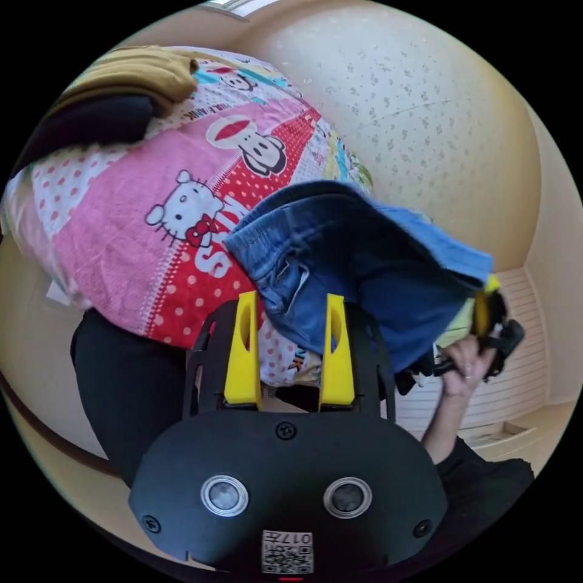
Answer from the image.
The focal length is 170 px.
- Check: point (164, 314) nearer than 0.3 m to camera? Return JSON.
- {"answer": true}
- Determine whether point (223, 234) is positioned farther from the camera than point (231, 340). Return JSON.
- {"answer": true}
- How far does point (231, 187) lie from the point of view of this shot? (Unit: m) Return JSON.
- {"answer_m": 0.200}
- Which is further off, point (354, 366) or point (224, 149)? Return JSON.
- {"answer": "point (224, 149)"}
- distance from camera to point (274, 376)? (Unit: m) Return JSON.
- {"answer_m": 0.234}
